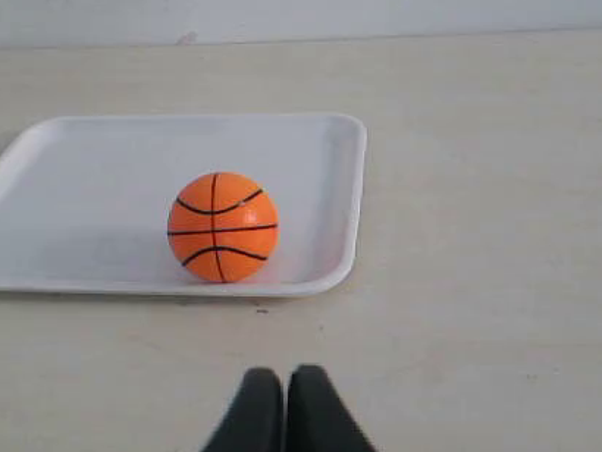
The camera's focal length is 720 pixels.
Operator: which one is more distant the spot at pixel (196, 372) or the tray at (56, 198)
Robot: tray at (56, 198)
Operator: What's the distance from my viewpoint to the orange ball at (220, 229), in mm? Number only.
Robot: 371
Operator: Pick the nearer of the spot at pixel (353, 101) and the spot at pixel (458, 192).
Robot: spot at pixel (458, 192)
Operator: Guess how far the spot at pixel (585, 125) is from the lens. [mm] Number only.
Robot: 502
